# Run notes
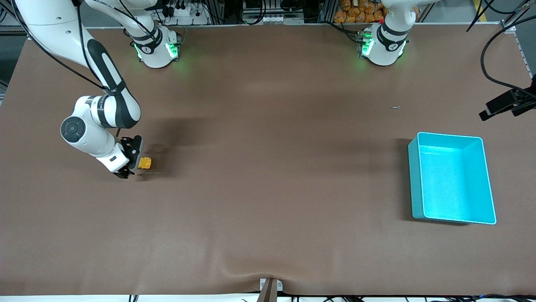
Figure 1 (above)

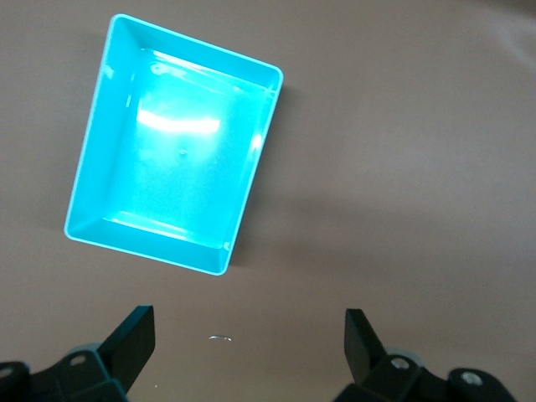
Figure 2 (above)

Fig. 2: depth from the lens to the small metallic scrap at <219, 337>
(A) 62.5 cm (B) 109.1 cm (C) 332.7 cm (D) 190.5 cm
A

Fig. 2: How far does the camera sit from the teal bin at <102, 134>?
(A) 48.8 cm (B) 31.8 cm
A

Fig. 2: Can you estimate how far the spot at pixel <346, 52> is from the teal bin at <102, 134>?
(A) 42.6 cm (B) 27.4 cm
A

